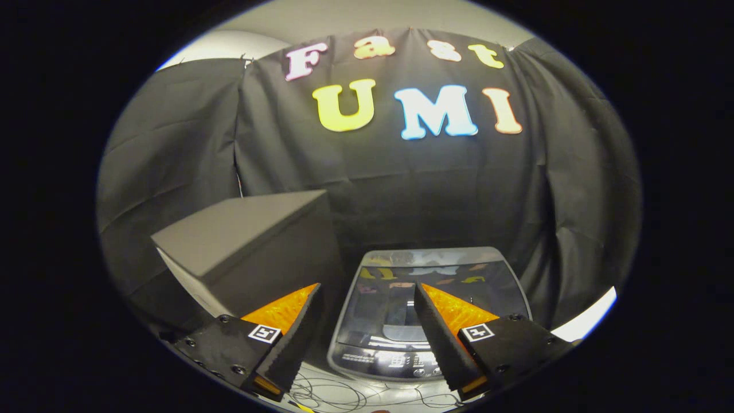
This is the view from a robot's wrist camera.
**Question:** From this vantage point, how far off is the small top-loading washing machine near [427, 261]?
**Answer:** ~42.4 cm

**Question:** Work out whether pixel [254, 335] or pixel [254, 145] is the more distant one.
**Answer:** Pixel [254, 145]

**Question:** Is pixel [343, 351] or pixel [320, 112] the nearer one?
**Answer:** Pixel [343, 351]

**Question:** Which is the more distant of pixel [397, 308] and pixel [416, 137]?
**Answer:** Pixel [416, 137]

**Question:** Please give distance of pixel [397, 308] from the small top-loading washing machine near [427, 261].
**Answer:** ~15.5 cm

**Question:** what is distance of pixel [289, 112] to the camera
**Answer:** ~75.6 cm

